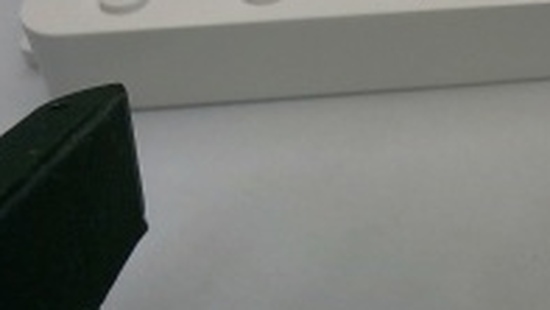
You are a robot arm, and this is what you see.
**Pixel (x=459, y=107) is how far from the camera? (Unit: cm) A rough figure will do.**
Pixel (x=459, y=107) sits about 19 cm away.

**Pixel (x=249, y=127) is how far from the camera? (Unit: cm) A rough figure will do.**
Pixel (x=249, y=127) sits about 19 cm away.

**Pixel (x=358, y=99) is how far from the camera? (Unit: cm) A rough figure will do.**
Pixel (x=358, y=99) sits about 20 cm away.

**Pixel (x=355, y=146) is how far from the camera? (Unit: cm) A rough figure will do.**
Pixel (x=355, y=146) sits about 18 cm away.

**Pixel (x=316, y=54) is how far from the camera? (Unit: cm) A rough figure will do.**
Pixel (x=316, y=54) sits about 19 cm away.

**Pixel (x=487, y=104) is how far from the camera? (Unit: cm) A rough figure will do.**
Pixel (x=487, y=104) sits about 19 cm away.

